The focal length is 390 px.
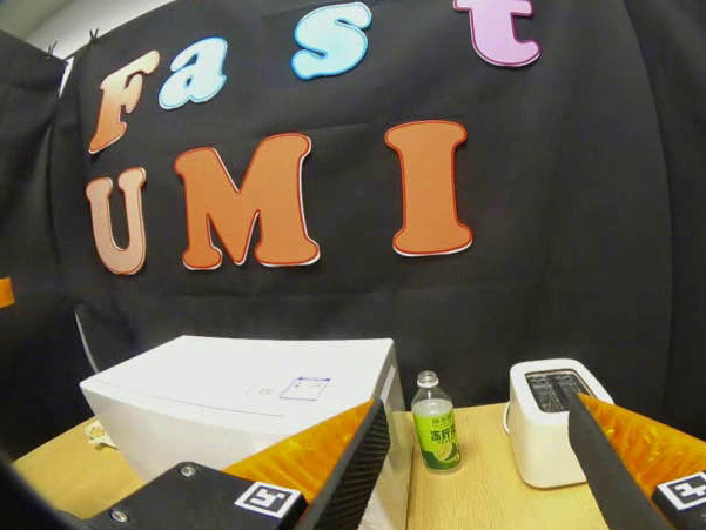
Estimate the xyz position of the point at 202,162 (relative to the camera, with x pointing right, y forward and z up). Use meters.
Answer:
(-0.373, 0.816, 0.254)

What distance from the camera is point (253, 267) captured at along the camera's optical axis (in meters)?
0.818

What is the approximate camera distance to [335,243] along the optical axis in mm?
772

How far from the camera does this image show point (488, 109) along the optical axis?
2.224 ft

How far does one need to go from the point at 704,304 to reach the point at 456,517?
68.8 cm

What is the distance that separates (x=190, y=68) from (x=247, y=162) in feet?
1.221

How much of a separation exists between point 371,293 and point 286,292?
0.619 ft

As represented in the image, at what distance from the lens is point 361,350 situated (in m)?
0.536

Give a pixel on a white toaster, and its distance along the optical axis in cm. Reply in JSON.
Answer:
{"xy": [548, 438], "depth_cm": 37.1}

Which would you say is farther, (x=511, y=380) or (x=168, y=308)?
(x=168, y=308)

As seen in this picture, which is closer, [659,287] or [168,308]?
[659,287]

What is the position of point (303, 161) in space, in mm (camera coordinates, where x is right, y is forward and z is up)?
(-114, 768, 241)

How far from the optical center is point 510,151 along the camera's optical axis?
678mm

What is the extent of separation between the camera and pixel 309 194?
0.772 meters

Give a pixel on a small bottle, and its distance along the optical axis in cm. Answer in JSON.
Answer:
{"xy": [434, 423], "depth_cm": 48.5}

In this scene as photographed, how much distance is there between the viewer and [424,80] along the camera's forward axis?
0.698 m

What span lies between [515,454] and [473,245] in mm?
454

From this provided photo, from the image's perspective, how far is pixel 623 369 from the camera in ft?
2.198
